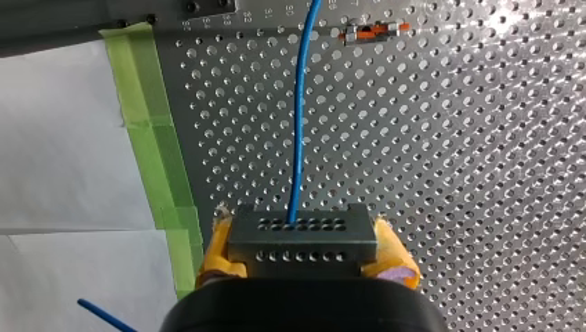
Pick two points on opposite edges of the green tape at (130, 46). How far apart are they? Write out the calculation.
Real size ≈ 4.8 cm
Opposite edges: (138, 165), (180, 154)
Apparent size = √((180 − 138)² + (165 − 154)²) = 43 px
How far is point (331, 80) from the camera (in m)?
0.407
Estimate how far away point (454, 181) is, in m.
0.433
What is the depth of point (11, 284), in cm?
52.9
